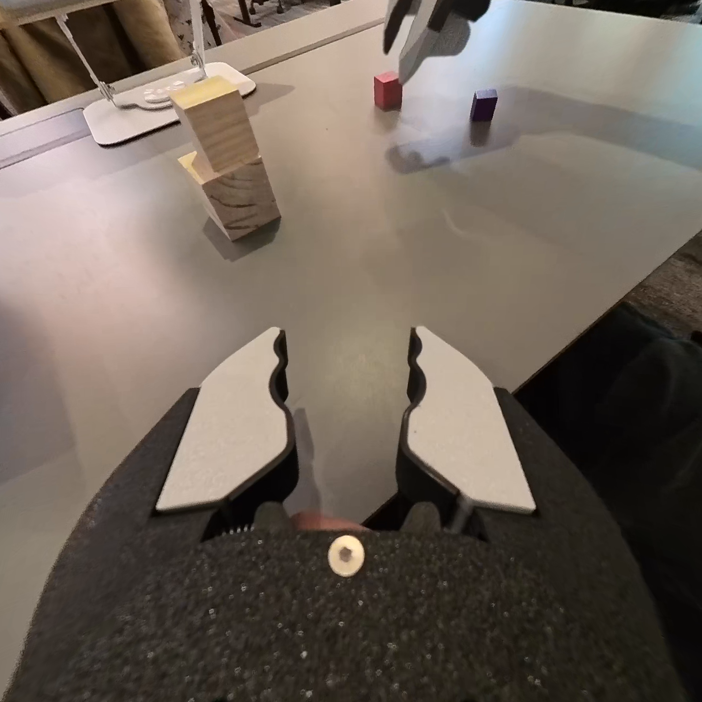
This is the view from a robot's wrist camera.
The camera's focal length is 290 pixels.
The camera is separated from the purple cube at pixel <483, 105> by 29.9 cm.
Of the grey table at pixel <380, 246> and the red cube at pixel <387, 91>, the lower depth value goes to the grey table.
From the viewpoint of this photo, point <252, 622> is 4.2 cm away.
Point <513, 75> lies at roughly 35.9 cm from the camera.
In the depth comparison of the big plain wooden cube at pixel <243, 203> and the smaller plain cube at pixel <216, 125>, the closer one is the smaller plain cube.
